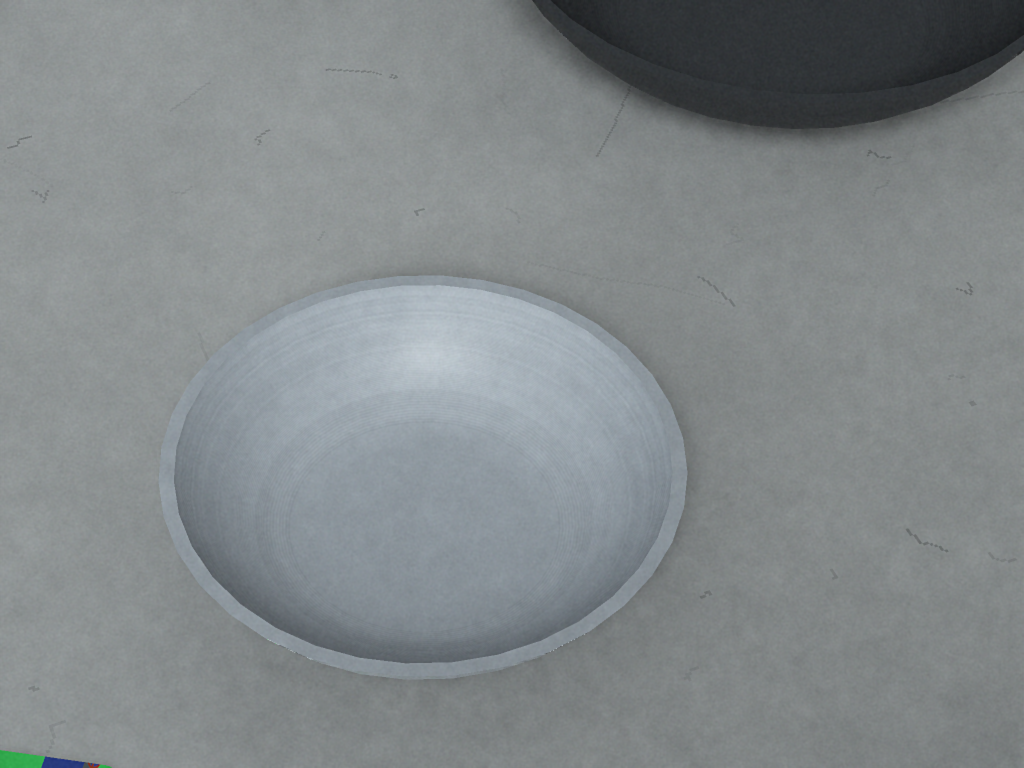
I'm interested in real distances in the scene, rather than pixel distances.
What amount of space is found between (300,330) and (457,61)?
12.2 centimetres

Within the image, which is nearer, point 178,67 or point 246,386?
point 246,386

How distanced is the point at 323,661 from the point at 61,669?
2.36 inches

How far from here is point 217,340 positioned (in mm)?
494

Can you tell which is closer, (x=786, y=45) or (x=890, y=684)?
(x=890, y=684)

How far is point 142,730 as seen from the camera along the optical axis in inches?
16.66

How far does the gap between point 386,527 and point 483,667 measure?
0.057m

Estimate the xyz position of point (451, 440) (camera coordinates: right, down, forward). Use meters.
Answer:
(-0.013, 0.012, 0.470)

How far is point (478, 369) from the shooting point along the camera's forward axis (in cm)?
47.5

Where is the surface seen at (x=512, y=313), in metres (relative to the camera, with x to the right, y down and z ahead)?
(0.000, -0.015, 0.472)

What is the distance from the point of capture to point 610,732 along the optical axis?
425 mm

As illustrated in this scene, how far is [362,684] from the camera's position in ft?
1.416

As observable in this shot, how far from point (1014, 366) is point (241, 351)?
17.3cm

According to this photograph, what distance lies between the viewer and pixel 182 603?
0.444 metres

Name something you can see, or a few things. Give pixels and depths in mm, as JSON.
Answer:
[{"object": "bowl", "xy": [422, 476], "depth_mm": 463}]

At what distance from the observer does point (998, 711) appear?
431 millimetres

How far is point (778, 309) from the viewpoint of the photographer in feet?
1.656

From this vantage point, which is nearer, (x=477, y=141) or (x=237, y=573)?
(x=237, y=573)
